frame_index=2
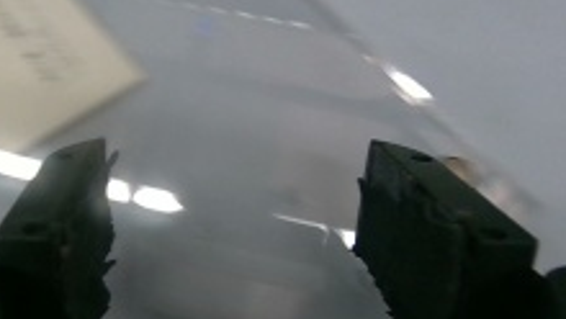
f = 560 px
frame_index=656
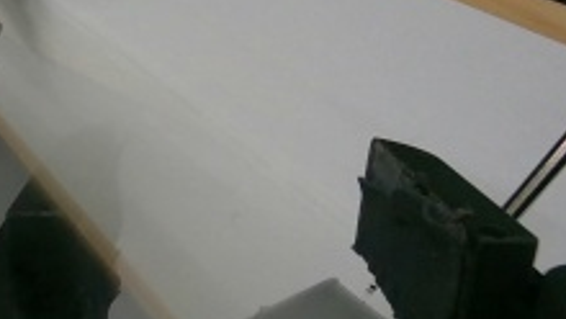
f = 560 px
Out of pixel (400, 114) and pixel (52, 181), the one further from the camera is pixel (400, 114).
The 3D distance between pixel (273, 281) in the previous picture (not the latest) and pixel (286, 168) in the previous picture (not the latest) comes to 0.03 m.
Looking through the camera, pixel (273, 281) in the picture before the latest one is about 0.12 m away.
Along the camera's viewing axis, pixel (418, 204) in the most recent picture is 0.09 m out.
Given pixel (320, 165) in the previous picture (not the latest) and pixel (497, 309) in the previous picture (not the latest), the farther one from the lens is pixel (320, 165) in the previous picture (not the latest).
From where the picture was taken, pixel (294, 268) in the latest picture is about 0.20 m away.
